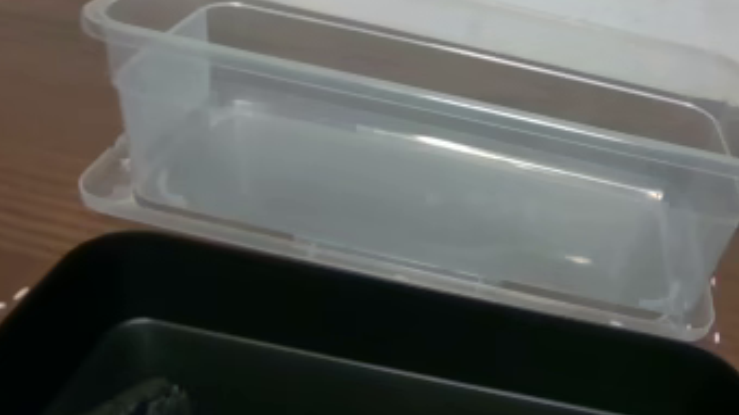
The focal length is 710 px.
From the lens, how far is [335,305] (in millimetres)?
297

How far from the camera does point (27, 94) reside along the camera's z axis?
463mm

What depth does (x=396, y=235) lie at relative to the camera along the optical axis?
14.10 inches

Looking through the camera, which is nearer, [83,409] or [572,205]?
[83,409]

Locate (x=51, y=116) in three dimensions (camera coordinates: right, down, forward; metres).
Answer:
(-0.181, -0.054, 0.446)

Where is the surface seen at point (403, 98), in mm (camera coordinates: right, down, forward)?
(15, -46, 298)

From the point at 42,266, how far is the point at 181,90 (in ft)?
0.32

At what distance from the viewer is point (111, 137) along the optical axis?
1.420 ft

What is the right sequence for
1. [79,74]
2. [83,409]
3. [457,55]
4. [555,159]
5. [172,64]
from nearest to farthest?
[83,409], [555,159], [172,64], [457,55], [79,74]

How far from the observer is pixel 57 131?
1.423ft

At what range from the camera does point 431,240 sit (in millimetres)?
354

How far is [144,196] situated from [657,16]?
41.1cm

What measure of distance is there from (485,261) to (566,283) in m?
0.04

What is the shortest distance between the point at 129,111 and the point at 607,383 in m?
0.25

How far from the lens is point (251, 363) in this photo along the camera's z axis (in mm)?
304

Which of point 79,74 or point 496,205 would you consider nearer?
point 496,205

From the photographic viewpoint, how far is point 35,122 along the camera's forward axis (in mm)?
438

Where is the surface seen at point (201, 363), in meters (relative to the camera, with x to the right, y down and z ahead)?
(-0.065, 0.062, 0.303)

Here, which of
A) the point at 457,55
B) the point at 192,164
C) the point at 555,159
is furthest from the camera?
the point at 457,55

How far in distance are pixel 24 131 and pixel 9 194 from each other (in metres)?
0.06

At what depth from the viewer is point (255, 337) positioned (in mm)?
313

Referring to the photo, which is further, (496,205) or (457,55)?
(457,55)

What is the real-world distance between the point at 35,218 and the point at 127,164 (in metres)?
0.06
